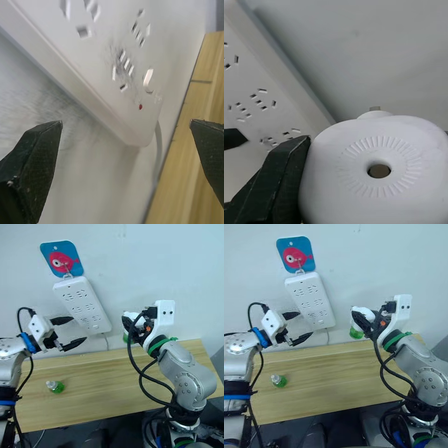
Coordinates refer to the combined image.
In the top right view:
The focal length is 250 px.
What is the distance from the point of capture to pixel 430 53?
0.165 metres

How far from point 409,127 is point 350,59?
0.383 feet

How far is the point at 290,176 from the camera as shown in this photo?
7.4cm

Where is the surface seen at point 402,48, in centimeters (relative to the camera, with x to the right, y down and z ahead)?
(4.7, -4.5, 17.2)

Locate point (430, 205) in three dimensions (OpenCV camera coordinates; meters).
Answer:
(0.026, 0.026, 0.066)

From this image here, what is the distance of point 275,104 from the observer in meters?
0.204

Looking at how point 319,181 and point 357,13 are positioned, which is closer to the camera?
point 319,181

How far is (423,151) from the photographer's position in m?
0.082

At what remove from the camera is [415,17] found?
155 millimetres

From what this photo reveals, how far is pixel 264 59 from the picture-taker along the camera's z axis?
185 mm

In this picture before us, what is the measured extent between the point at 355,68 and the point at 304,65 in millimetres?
46

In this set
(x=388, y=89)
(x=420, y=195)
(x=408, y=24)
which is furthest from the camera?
(x=388, y=89)

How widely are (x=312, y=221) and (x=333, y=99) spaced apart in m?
0.163

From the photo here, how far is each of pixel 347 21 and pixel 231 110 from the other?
0.129 meters

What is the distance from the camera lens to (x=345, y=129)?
0.100m

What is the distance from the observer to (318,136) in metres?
0.101

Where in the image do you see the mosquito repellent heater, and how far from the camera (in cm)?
(384,183), 7.6 cm

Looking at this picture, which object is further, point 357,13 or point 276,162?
point 357,13
